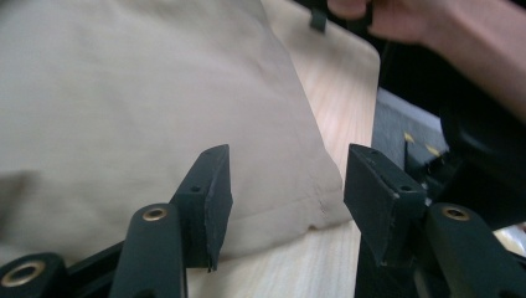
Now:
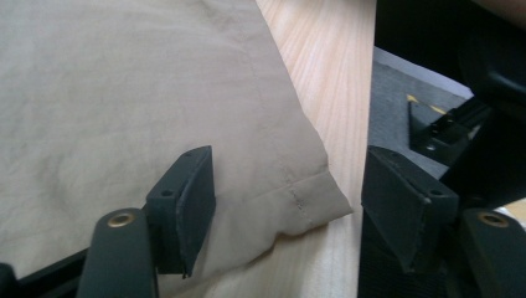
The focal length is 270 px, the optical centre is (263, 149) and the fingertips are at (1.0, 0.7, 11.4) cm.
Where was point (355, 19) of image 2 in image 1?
[362, 84]
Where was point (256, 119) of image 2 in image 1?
[295, 151]
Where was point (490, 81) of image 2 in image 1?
[461, 138]
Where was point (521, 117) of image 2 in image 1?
[481, 166]
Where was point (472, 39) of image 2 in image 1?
[450, 104]
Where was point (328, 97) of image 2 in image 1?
[341, 139]
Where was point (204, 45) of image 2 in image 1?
[258, 95]
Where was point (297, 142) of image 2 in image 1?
[322, 168]
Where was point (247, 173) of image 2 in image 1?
[290, 186]
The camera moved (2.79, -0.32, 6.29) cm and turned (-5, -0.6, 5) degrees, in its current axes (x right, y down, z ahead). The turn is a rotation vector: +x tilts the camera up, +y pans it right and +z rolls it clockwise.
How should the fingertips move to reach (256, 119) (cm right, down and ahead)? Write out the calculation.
Match in image 1: (295, 151)
Lens distortion: small
Corrected for the turn = (295, 151) rotated by (5, 0.6, -5) degrees = (297, 124)
Parallax in x = 297 − 256 = 41 px
Pixels from centre = 297 − 263 = 34 px
Depth = (focal length × move right − pixels from centre × move ahead) / parallax = (270 × 2.79 − 34 × 6.29) / 41 = (753.3 − 213.86) / 41 = 539.44 / 41 = 13.2 cm
Right of the camera = (x − centre x) × depth / focal length = (256 − 263) × 13.2 / 270 = -0.3 cm
Down from the camera = (y − centre y) × depth / focal length = (119 − 149) × 13.2 / 270 = -1.5 cm
Offset = (right, down, depth) − fingertips = (-0.3, -1.5, 13.2) − (1.0, 0.7, 11.4) = (-1.3, -2.2, 1.8) cm
Would closing now pinch that exact spot? no
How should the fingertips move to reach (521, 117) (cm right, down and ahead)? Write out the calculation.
Match in image 1: (481, 166)
Lens distortion: small
Corrected for the turn = (481, 166) rotated by (5, 0.6, -5) degrees = (486, 123)
Parallax in x = 486 − 521 = -35 px
Pixels from centre = 486 − 263 = 223 px
Depth = (focal length × move right − pixels from centre × move ahead) / parallax = (270 × 2.79 − 223 × 6.29) / (-35) = (753.3 − 1402.67) / (-35) = -649.37 / (-35) = 18.6 cm
Right of the camera ≈ 18.0 cm
Down from the camera ≈ -2.2 cm
Offset = (right, down, depth) − fingertips = (18.0, -2.2, 18.6) − (1.0, 0.7, 11.4) = (17.0, -2.9, 7.2) cm
Would closing now pinch that exact spot? no
